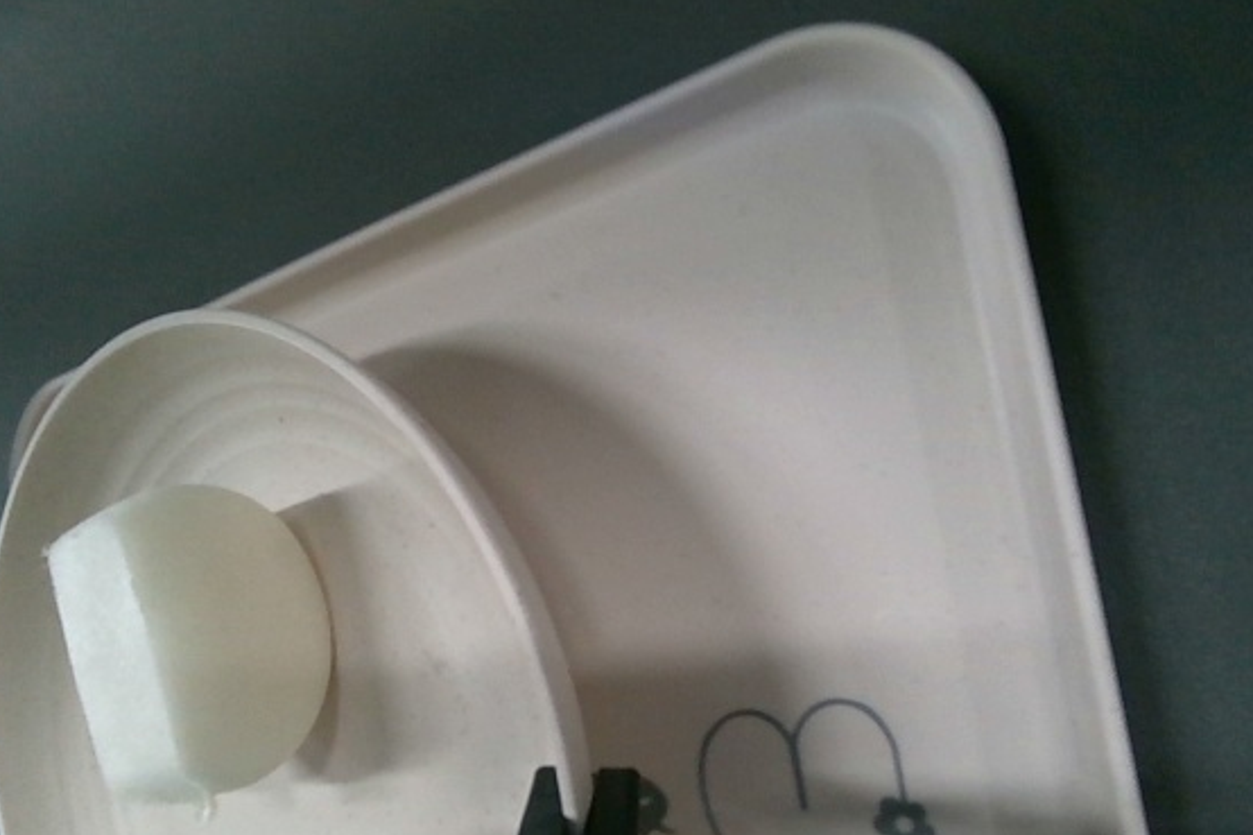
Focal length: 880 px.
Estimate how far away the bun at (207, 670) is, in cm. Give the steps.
Real span ≈ 6.4 cm
Endpoints: (161, 487), (237, 788)
Span in the image = sqrt((237 - 161)^2 + (788 - 487)^2) = 310 px
Distance = focal length * real span / span in the image = 880 * 6.4 / 310 = 18.2 cm
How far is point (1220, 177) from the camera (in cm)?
13.9
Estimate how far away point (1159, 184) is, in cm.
14.3
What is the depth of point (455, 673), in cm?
19.6
